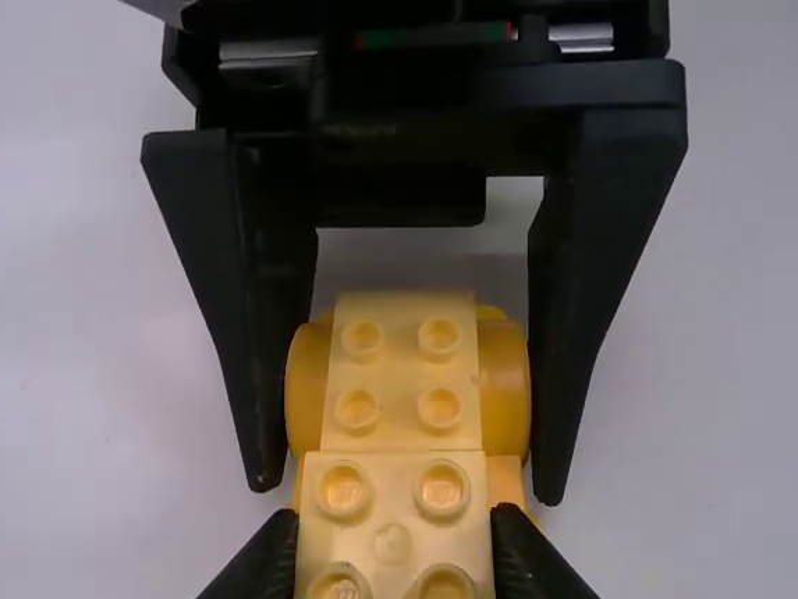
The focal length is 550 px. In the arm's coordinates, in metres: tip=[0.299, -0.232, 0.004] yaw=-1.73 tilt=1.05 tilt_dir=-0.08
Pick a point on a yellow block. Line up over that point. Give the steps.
Yellow block: pixel (394, 592)
Going straight down, the gripper lands at: (399, 536)
Offset right in the picture ≈ -0.001 m
Offset up in the picture ≈ -0.009 m
Picture right, in the arm's axes = (cos(yaw), sin(yaw)) = (cos(-1.73), sin(-1.73)) = (-0.159, -0.987)
Picture up, in the arm's axes = (-sin(yaw), cos(yaw)) = (0.987, -0.159)
Move = offset right * picture right + offset up * picture up = -0.001 * (-0.159, -0.987) + (-0.009) * (0.987, -0.159) = (-0.009, 0.002) m
New position = tip + move = (0.299, -0.232) + (-0.009, 0.002) = (0.290, -0.230) m
Distance to move = sqrt((-0.009)^2 + 0.002^2) = 0.009 m
Lined up before the move (within 0.02 m)? 0.009 < 0.02, so yes
